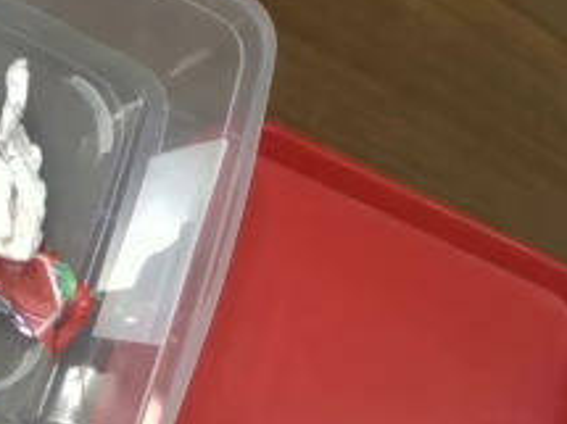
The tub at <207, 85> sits 34.5 centimeters from the camera.
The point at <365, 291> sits 45.4 centimeters from the camera.
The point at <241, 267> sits 41.7 centimeters from the camera.
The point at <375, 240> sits 46.2 centimeters from the camera.
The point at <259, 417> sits 41.1 centimeters from the camera.
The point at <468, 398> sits 48.0 centimeters from the camera.
